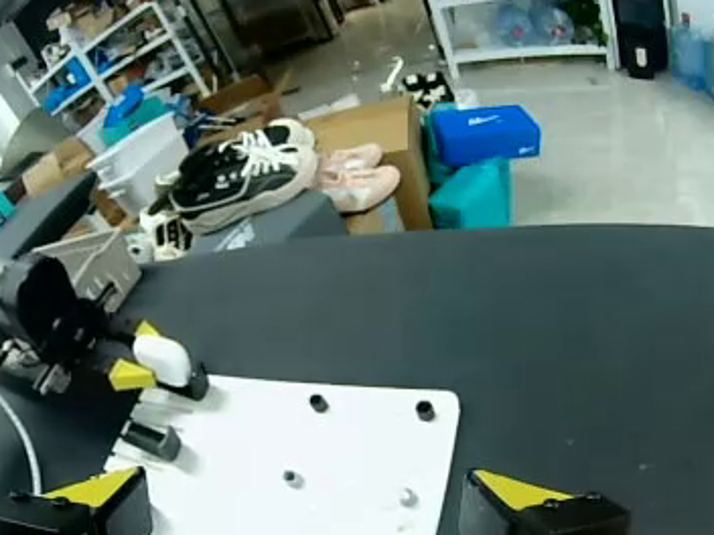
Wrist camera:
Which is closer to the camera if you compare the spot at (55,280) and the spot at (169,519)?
the spot at (169,519)
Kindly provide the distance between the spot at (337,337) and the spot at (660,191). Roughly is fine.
1705mm
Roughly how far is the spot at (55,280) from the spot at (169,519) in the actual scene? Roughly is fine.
230mm
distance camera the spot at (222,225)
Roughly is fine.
821mm
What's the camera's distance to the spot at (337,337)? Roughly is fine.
361mm
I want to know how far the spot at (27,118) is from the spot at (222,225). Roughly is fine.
3811mm
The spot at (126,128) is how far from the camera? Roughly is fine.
2354mm
